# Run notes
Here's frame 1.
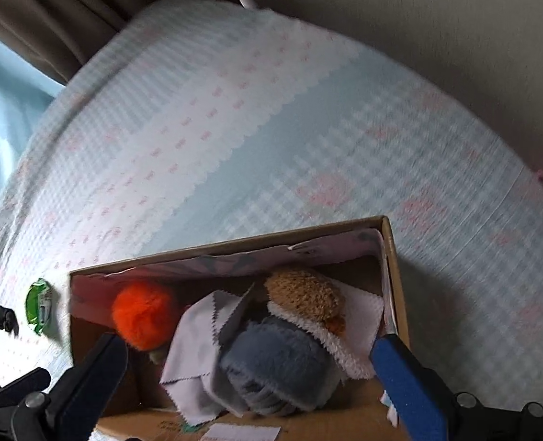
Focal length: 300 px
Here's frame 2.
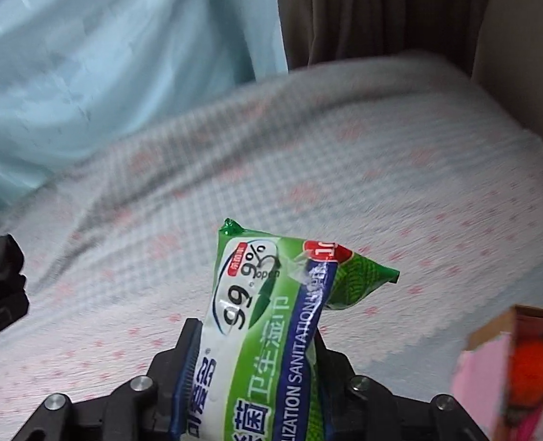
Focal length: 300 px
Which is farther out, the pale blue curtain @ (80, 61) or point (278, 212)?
pale blue curtain @ (80, 61)
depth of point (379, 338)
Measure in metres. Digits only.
0.280
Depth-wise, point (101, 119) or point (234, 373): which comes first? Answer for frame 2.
point (234, 373)
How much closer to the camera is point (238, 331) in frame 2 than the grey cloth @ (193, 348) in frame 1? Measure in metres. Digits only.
0.158
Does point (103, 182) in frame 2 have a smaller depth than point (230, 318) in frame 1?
no
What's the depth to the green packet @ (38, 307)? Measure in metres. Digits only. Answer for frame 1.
0.367
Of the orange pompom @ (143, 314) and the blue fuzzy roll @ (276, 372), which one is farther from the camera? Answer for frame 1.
orange pompom
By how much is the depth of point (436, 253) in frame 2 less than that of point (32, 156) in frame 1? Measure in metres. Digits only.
0.175
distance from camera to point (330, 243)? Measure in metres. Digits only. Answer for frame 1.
0.213
